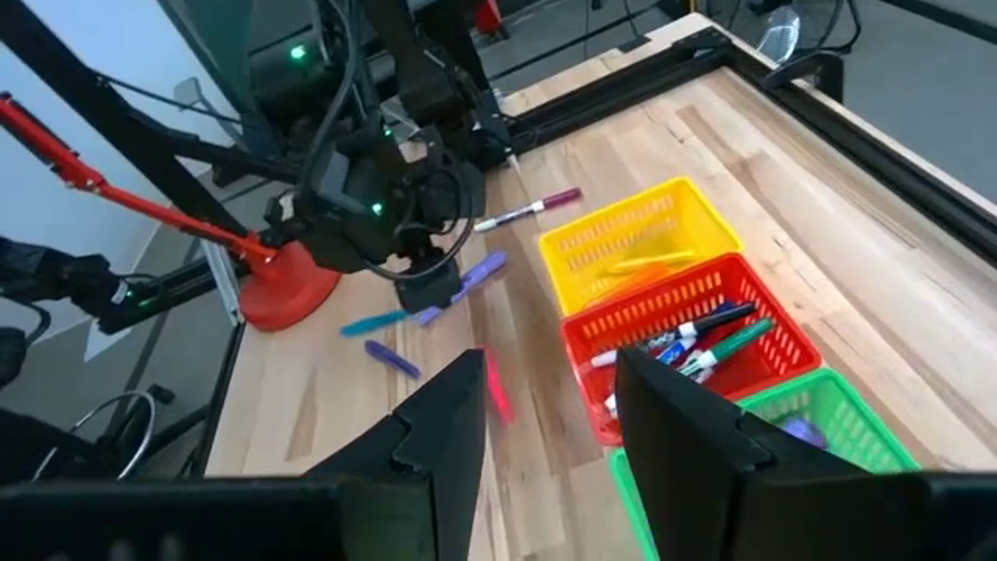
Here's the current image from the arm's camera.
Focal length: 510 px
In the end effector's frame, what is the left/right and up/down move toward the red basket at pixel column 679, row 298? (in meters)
0.129 meters to the right / 0.102 meters down
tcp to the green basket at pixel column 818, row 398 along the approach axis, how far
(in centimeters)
17.7 centimeters
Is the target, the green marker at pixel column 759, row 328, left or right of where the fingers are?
right
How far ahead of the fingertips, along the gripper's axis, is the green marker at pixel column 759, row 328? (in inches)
8.9 inches
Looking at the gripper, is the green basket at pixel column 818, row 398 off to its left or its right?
right
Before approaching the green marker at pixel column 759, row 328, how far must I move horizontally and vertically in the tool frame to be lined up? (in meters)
0.168 meters to the right / 0.102 meters down
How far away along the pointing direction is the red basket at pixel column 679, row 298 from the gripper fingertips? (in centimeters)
28.2 centimeters
